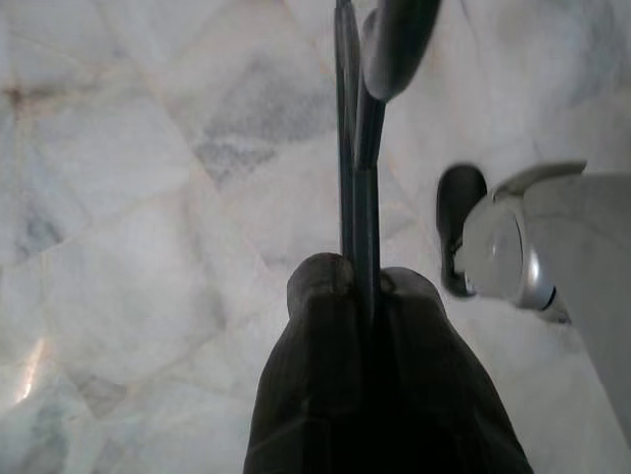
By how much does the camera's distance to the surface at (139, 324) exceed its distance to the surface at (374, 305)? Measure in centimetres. 63.1
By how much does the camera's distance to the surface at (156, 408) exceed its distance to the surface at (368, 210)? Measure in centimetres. 63.4
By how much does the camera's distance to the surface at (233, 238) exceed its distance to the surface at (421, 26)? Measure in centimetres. 60.6
